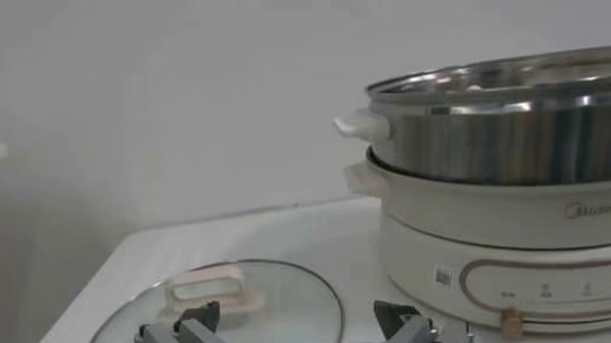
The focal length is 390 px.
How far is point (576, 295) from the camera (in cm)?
30.8
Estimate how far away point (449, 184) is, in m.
0.31
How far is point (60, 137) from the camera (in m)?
0.68
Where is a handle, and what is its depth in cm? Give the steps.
Pixel: (363, 125)
Opposite edges: (335, 125), (389, 125)
Apparent size = 389 - 335 = 54 px
Actual size ~ 5.2 cm
Distance from the camera = focal length * actual size / apparent size = 390 * 5.2 / 54 = 37.6 cm
